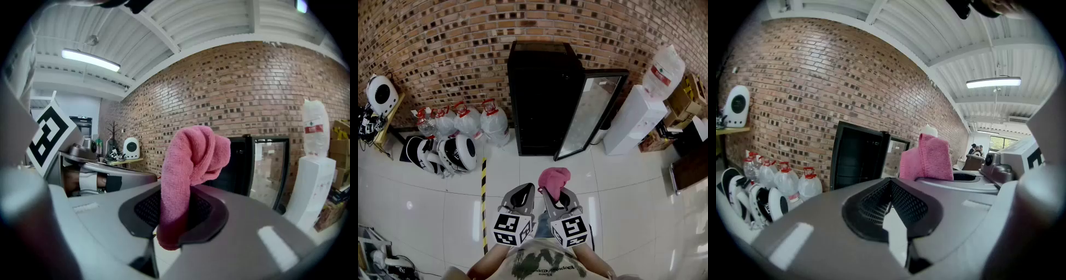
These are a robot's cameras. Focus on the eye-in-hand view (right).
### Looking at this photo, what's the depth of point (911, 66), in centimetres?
114.1 cm

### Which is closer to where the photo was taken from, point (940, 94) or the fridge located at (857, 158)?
The fridge located at (857, 158)

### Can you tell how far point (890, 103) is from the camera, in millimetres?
1065 mm

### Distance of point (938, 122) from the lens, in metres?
1.781 m

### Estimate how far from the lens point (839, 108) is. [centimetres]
76.8 cm

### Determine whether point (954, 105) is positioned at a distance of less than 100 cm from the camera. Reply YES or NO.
NO

